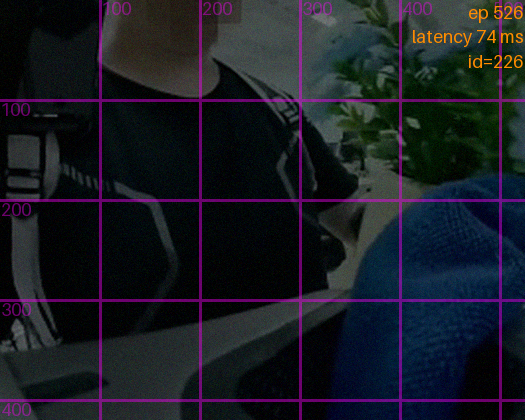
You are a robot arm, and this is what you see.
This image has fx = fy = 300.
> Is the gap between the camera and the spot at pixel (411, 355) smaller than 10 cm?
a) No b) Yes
b) Yes
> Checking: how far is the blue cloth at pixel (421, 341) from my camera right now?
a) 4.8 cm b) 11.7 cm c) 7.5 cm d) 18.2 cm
c) 7.5 cm
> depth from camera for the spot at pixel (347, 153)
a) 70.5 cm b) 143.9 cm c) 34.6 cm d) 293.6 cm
d) 293.6 cm
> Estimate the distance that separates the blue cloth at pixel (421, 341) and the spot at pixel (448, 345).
0.8 cm
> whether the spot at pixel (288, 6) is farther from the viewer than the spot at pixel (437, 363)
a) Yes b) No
a) Yes
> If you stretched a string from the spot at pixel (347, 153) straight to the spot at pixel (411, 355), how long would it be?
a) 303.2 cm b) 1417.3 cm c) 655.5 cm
a) 303.2 cm
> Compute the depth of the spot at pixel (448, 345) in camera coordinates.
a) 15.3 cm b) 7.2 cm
b) 7.2 cm
